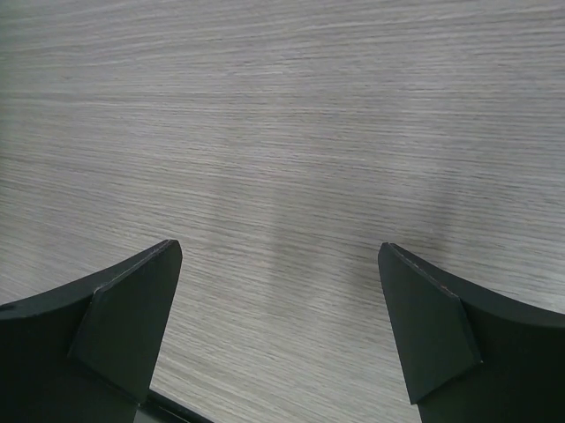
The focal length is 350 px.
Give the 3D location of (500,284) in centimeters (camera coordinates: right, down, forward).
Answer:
(11.0, 3.7, 17.3)

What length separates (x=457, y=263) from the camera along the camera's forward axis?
0.597 feet

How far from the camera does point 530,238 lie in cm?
16.8

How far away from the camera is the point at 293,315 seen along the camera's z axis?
0.221m

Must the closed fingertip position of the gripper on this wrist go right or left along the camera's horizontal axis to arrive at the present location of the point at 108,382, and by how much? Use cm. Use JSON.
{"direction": "left", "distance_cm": 4.4}

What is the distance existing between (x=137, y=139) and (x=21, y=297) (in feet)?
0.712

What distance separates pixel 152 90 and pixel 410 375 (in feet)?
0.886

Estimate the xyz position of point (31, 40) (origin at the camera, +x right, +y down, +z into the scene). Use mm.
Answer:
(-261, -176, 354)

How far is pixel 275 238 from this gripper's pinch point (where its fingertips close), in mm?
78

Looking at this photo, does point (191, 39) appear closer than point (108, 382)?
No

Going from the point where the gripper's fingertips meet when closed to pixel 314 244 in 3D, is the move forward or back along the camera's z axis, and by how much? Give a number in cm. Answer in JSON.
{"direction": "forward", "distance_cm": 6.6}

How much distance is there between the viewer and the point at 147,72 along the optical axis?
28.2 centimetres

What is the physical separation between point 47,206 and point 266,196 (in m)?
0.242

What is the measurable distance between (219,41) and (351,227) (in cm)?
16.7

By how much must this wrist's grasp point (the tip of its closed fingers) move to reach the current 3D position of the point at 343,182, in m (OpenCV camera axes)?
(0.039, -0.035, 0.060)

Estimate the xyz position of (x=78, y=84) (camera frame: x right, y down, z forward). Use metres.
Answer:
(-0.192, -0.119, 0.320)

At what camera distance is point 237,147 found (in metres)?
0.243

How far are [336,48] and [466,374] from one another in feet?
0.635

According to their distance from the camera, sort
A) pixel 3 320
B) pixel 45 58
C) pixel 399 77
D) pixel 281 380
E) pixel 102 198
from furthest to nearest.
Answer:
pixel 45 58 > pixel 102 198 > pixel 281 380 > pixel 399 77 > pixel 3 320

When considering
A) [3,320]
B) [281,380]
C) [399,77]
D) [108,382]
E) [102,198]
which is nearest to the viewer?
[3,320]

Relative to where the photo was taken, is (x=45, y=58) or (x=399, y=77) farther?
(x=45, y=58)

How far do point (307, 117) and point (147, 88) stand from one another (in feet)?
0.479

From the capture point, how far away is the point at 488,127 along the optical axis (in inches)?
6.98

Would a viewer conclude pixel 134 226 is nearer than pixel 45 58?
Yes

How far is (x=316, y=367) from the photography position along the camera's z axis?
0.699 ft

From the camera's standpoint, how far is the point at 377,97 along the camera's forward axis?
20.2 centimetres

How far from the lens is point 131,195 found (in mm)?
286
